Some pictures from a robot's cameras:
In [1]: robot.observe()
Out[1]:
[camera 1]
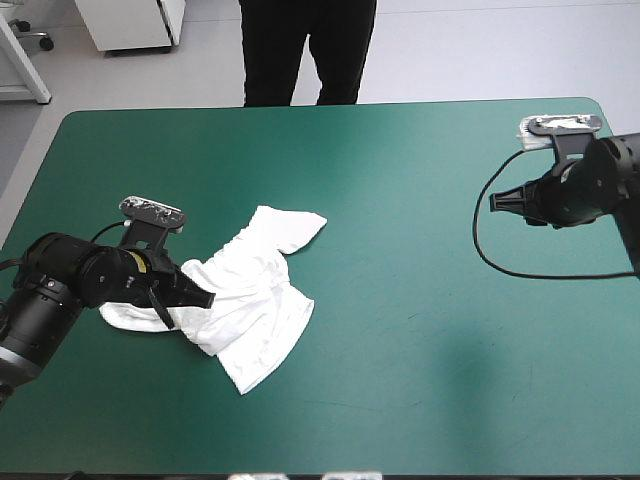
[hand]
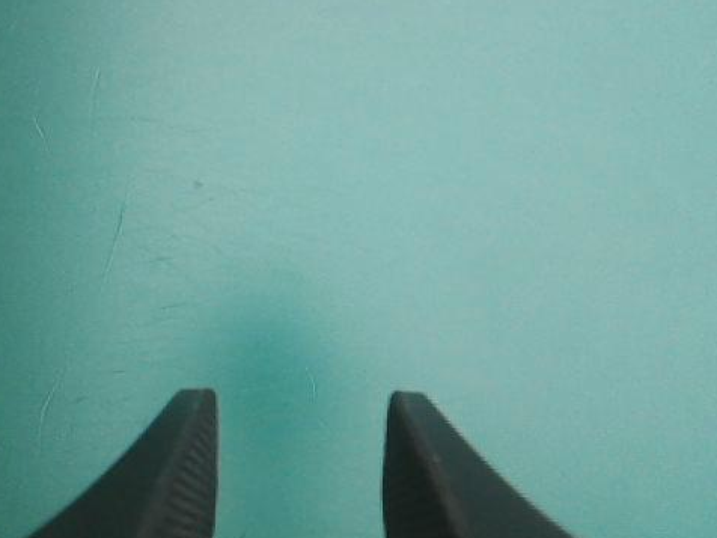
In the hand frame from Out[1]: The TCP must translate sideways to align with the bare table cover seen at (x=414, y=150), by 5.5 cm right.
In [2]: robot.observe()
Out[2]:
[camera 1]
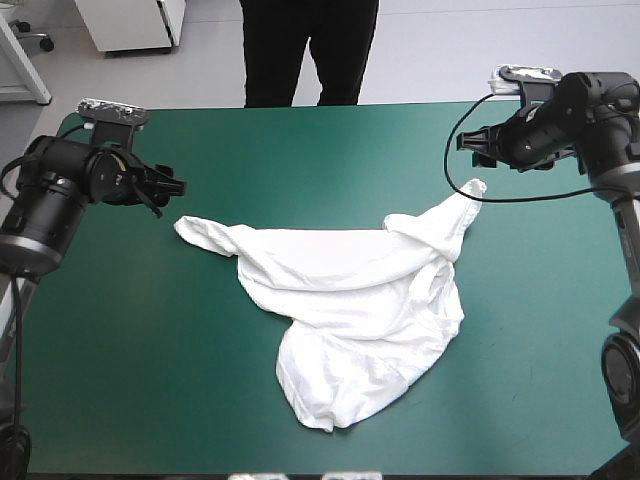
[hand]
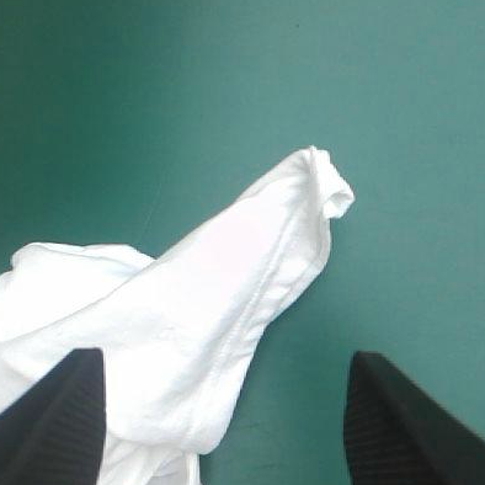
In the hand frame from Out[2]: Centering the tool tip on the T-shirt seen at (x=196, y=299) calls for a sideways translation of 1.3 cm left.
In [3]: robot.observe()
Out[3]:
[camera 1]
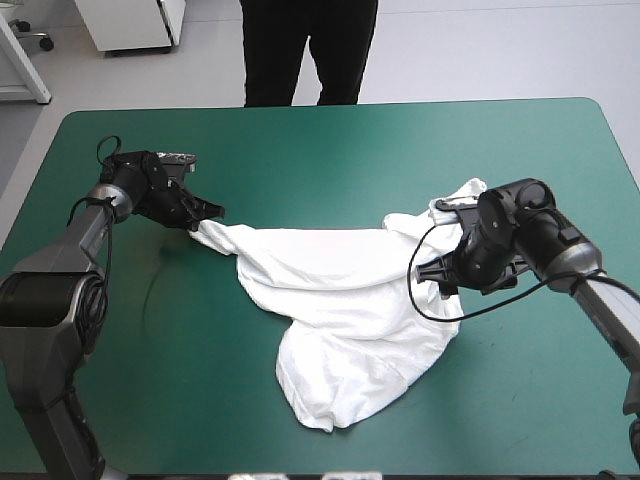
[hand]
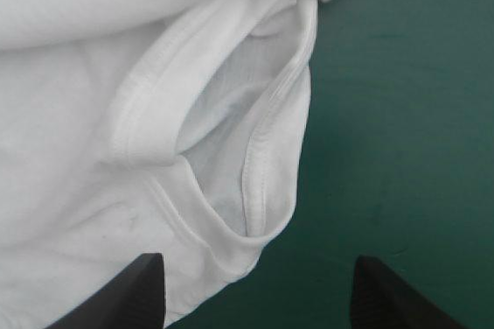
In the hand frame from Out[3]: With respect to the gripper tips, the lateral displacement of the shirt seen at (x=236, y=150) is 0.9 cm left.
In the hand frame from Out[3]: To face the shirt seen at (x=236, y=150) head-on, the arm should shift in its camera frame up.
